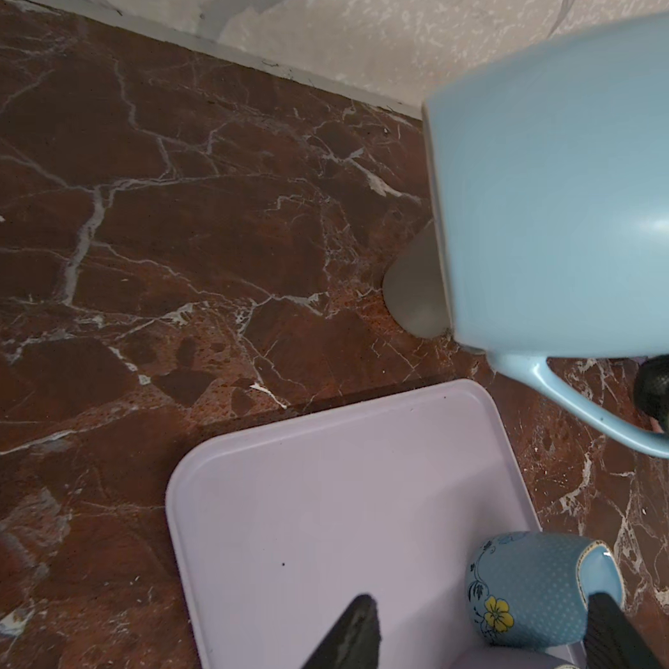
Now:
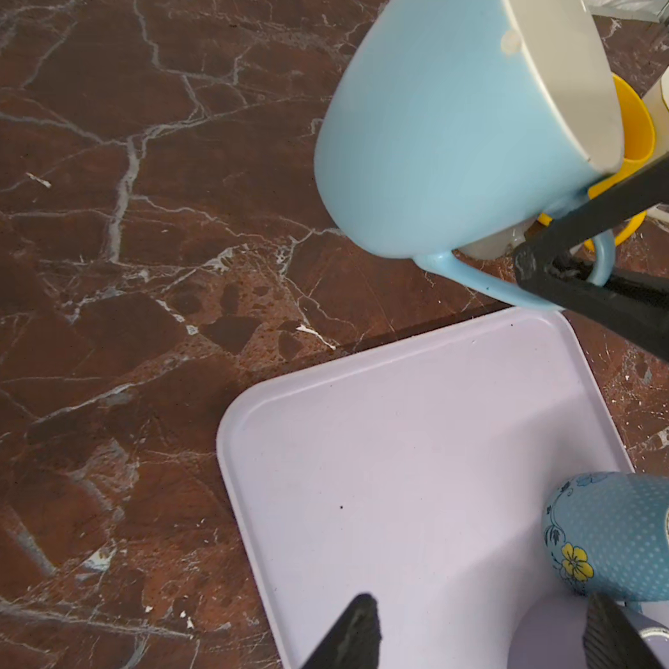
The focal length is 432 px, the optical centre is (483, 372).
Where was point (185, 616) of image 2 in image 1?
out of view
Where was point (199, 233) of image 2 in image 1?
[160, 286]
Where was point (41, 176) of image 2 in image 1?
out of view
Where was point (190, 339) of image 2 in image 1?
[141, 389]
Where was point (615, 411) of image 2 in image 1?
[527, 478]
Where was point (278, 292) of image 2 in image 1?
[234, 350]
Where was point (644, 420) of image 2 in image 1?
[549, 487]
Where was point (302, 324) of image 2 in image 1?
[256, 383]
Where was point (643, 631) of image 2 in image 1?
[557, 668]
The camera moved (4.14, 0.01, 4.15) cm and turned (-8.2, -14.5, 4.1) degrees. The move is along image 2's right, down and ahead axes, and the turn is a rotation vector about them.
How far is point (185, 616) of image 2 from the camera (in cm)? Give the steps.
In image 1: out of view, so can't triangulate
Estimated depth ~ 22.2 cm
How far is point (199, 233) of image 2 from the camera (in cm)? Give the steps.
In image 1: (160, 286)
Lens distortion: small, but non-square pixels can throw off triangulation
Estimated depth ~ 27.5 cm
